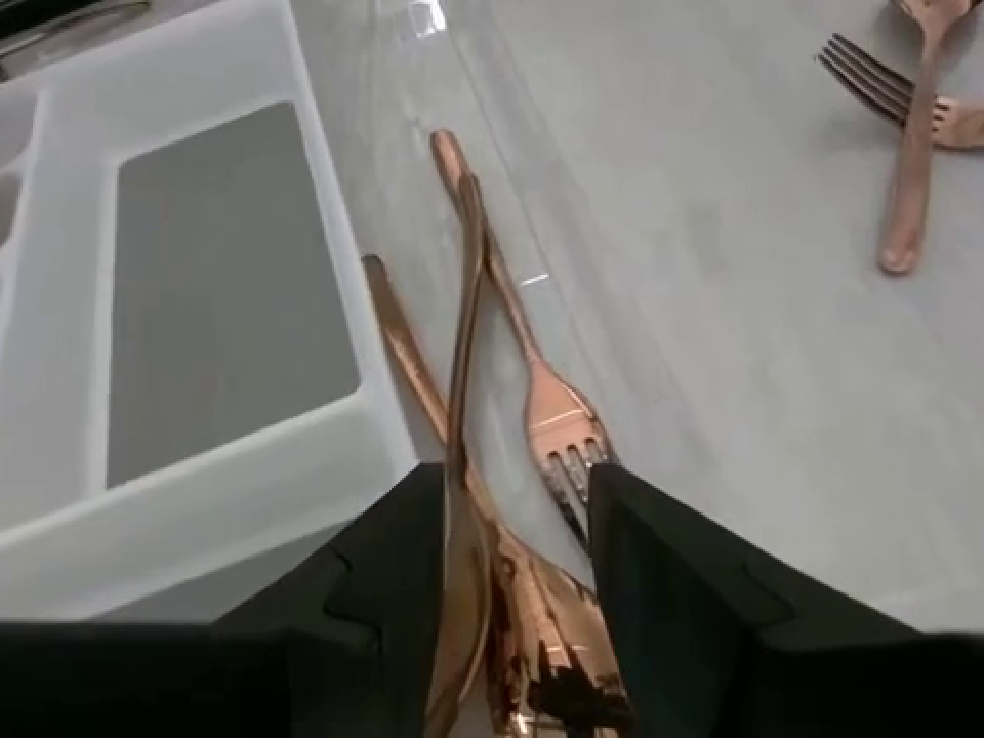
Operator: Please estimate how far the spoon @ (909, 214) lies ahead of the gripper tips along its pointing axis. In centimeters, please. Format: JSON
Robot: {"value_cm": 12.0}
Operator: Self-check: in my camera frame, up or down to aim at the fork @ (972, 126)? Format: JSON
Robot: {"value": "up"}
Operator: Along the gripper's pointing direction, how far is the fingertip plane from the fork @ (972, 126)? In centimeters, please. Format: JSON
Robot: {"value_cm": 14.2}
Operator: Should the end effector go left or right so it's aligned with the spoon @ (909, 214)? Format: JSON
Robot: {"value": "right"}
